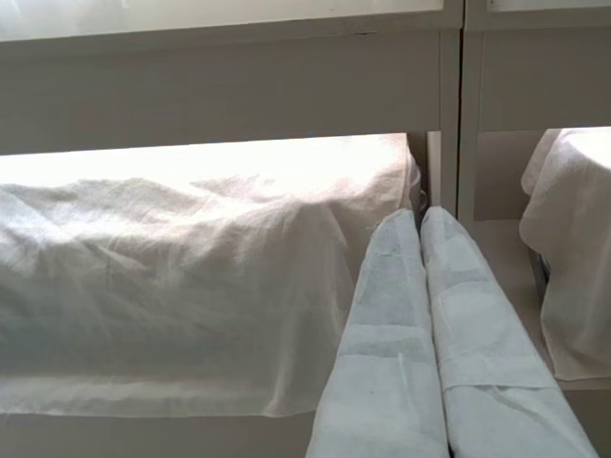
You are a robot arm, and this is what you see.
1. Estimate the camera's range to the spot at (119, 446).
91.4 cm
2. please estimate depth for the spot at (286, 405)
78.6 cm
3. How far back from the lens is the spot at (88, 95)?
52.3 cm
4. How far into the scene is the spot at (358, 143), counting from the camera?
80.9 cm
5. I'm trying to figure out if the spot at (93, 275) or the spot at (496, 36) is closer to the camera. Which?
the spot at (496, 36)
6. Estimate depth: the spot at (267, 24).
46.5 cm
